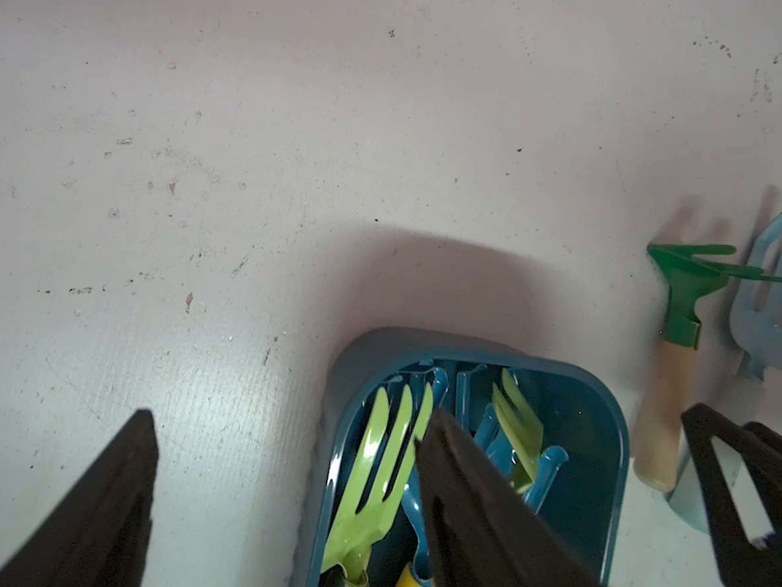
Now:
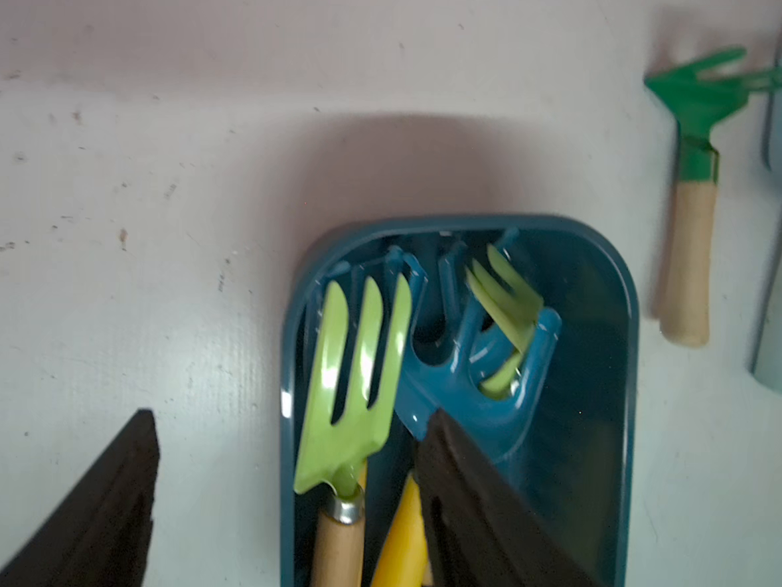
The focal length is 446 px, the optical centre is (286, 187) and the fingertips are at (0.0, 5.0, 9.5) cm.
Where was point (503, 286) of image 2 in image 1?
[513, 409]
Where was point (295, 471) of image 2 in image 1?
[323, 551]
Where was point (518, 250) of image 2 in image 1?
[526, 377]
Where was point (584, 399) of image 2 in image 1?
[574, 525]
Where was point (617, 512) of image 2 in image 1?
out of view
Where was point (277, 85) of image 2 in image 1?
[348, 194]
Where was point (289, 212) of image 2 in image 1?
[337, 306]
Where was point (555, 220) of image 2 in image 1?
[569, 367]
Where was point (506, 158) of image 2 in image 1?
[527, 293]
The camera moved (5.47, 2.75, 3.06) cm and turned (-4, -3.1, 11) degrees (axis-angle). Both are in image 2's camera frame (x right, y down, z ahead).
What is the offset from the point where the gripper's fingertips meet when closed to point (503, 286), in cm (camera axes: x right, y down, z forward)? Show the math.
Match in image 1: (513, 409)
Lens distortion: small
Corrected for the turn = (513, 409) rotated by (4, 3.1, -11) degrees = (573, 329)
Shift in x = 573 - 503 = 70 px
Pixels from centre = 573 - 286 = 287 px
Depth = (focal length × move right - pixels from centre × move ahead) / shift = (446 × 5.47 - 287 × 3.06) / 70 = (2439.62 - 878.22) / 70 = 1561.4 / 70 = 22.3 cm
Right of the camera ≈ 10.8 cm
Down from the camera ≈ 4.7 cm
Offset = (right, down, depth) - fingertips = (10.8, 4.7, 22.3) - (0.0, 5.0, 9.5) = (10.8, -0.3, 12.8) cm
Would the fingertips close on that exact spot? no
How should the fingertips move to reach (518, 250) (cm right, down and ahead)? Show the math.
Match in image 1: (526, 377)
Lens distortion: small
Corrected for the turn = (526, 377) rotated by (4, 3.1, -11) degrees = (581, 296)
Shift in x = 581 - 518 = 63 px
Pixels from centre = 581 - 286 = 295 px
Depth = (focal length × move right - pixels from centre × move ahead) / shift = (446 × 5.47 - 295 × 3.06) / 63 = (2439.62 - 902.7) / 63 = 1536.92 / 63 = 24.4 cm
Right of the camera ≈ 12.7 cm
Down from the camera ≈ 3.2 cm
Offset = (right, down, depth) - fingertips = (12.7, 3.2, 24.4) - (0.0, 5.0, 9.5) = (12.7, -1.8, 14.9) cm
Would the fingertips close on that exact spot? no
